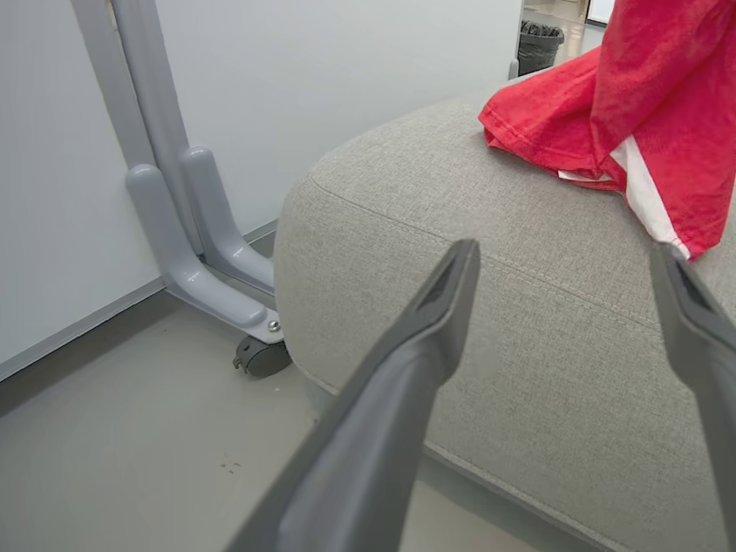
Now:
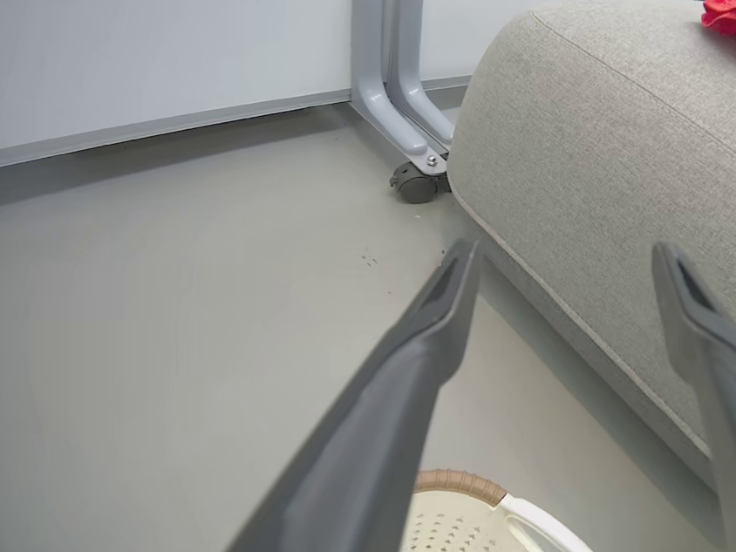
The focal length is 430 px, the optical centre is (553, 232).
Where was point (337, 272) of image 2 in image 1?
[195, 497]
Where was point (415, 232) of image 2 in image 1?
[279, 407]
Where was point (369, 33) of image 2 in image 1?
[162, 216]
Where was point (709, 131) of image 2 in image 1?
[505, 262]
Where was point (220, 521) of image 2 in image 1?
out of view
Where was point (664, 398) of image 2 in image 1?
[567, 513]
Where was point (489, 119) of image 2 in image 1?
[301, 294]
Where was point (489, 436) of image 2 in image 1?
out of view
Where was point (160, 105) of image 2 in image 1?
out of view
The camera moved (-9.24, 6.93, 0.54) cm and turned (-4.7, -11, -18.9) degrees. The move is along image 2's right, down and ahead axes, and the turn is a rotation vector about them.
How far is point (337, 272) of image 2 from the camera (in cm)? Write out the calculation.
Same point in image 1: (195, 497)
Lens distortion: too large to triangulate
Depth: about 50.9 cm
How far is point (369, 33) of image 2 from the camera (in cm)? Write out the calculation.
Same point in image 1: (162, 216)
Lens distortion: too large to triangulate
Depth: about 59.4 cm
